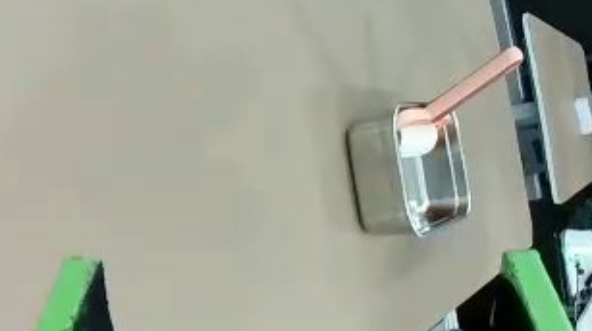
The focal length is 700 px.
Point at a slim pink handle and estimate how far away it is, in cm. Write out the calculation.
Position in the image: (473, 85)
Opposite edges: (430, 114), (521, 52)
Size in pixels = √((521 - 430)² + (114 - 52)²) = 110 px
True size ≈ 10.8 cm
Depth = focal length · true size / size in pixels = 700 · 10.8 / 110 = 68.7 cm
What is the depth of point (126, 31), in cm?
43.6
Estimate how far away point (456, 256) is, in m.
0.84
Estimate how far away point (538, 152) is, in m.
2.16
